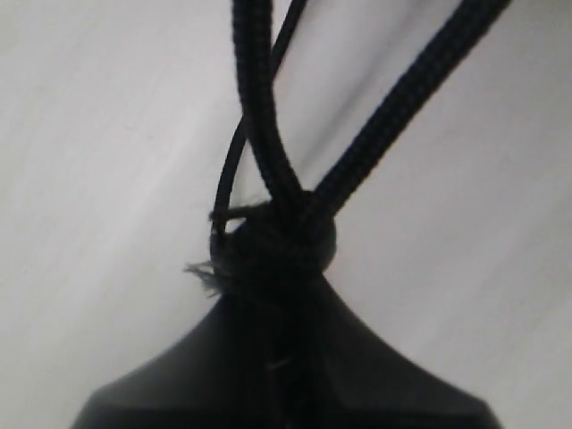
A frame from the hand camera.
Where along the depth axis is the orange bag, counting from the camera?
not in view
